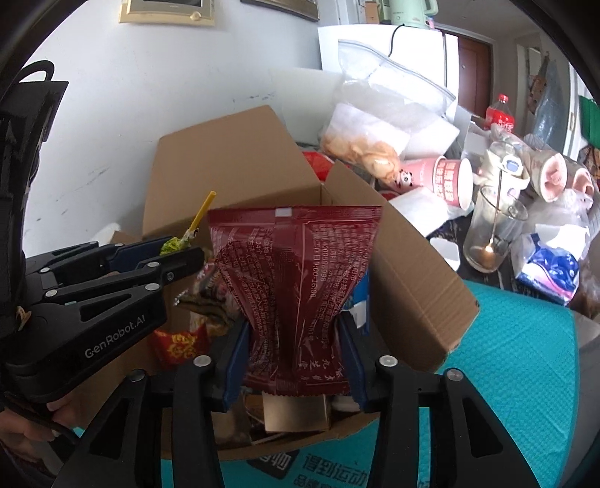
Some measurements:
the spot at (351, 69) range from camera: 9.7 in
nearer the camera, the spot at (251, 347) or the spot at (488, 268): The spot at (251, 347)
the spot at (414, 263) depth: 6.1 in
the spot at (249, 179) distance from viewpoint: 10.8 in
